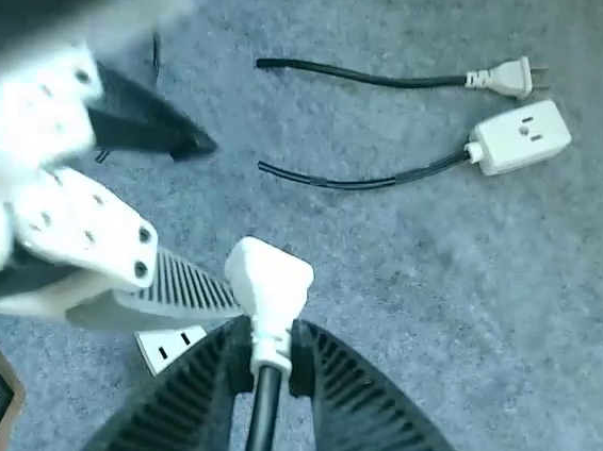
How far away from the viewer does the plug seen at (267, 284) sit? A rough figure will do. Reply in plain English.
I'd say 119 millimeters.
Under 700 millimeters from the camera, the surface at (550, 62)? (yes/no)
Yes
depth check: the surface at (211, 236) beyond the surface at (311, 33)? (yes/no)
No
